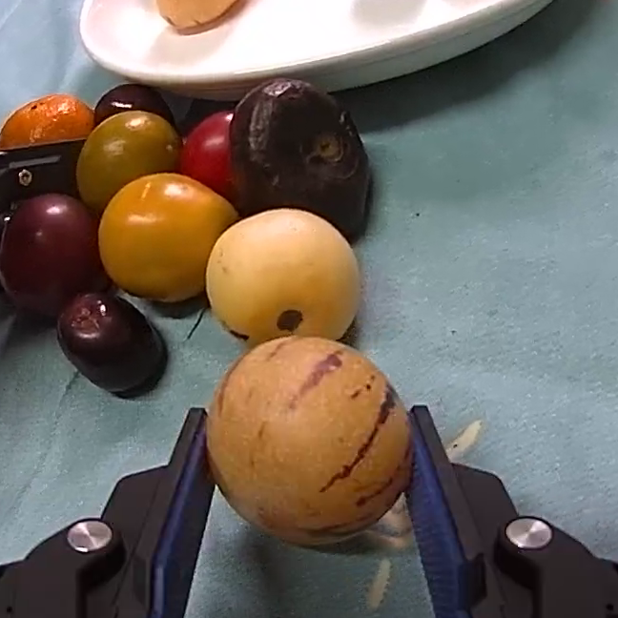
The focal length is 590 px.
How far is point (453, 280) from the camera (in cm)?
15.7
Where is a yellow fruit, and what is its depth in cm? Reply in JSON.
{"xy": [306, 425], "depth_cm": 9.5}
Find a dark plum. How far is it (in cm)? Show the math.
Location: (115, 347)
Opposite edges: (69, 301), (152, 384)
Size in the image = √((152 − 69)² + (384 − 301)²) = 117 px
True size ≈ 3.3 cm
Depth = focal length × true size ÷ size in the image = 590 × 3.3 ÷ 117 = 16.6 cm
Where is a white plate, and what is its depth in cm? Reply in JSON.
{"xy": [306, 20], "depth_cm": 24.1}
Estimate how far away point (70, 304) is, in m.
0.160
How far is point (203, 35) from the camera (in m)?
0.257
